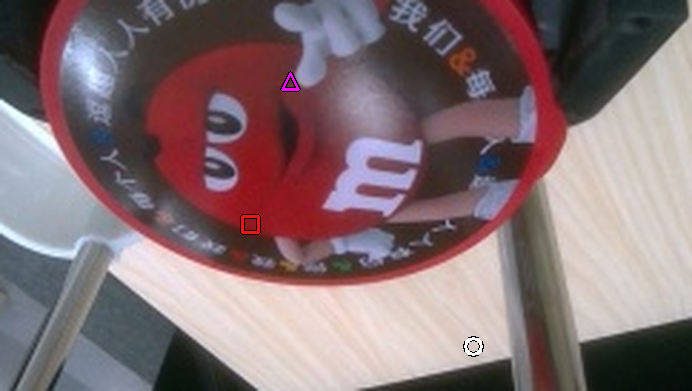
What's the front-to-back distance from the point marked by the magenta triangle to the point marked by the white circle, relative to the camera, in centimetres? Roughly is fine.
Something like 33 cm.
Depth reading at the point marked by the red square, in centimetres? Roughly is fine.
Estimated at 9 cm.
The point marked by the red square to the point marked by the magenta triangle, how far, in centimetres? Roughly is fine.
Looks like 3 cm.
